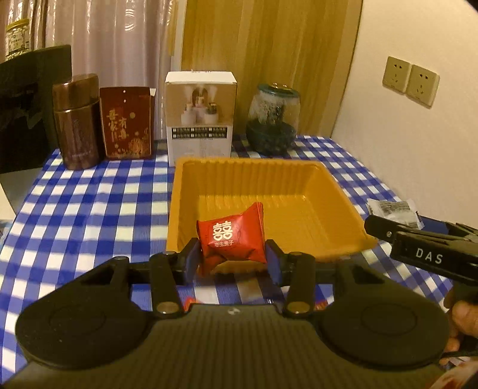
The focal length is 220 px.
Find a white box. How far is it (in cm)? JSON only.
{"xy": [200, 100], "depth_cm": 38.9}
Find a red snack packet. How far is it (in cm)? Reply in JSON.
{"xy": [234, 237], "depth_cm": 14.6}
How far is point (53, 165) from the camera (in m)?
0.41
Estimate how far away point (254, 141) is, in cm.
53.2
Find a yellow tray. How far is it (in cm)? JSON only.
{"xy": [309, 215], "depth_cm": 39.1}
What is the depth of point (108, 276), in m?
0.08
